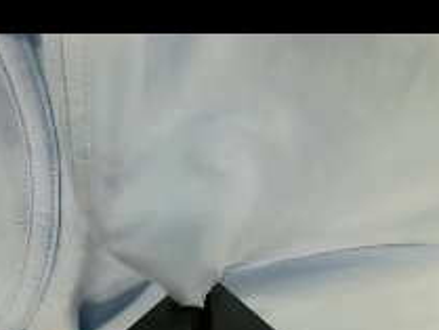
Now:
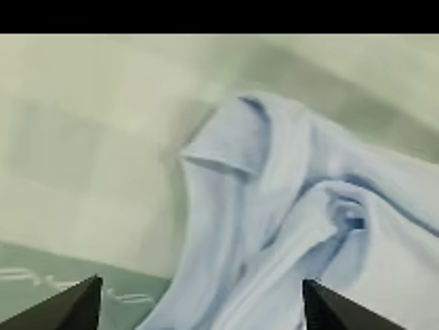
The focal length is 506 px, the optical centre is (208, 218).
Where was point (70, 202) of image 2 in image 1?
out of view
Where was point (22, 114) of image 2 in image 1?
out of view
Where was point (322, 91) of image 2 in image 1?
out of view
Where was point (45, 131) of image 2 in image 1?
out of view
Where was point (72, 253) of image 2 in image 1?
out of view
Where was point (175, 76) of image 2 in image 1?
out of view
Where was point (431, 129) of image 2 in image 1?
out of view
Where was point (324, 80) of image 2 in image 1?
out of view
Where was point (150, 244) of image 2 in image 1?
out of view
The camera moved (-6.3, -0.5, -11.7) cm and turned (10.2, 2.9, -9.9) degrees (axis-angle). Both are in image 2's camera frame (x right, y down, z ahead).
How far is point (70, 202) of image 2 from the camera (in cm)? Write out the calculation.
Same point in image 1: out of view, so can't triangulate
Depth by eye: about 26.7 cm
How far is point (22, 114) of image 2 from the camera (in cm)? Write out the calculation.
Same point in image 1: out of view, so can't triangulate
Depth by eye: about 23.8 cm
